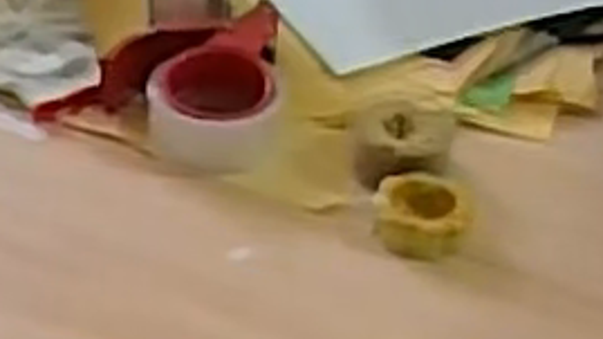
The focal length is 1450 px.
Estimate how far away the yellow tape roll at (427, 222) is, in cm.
98.1
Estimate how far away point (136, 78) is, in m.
1.025
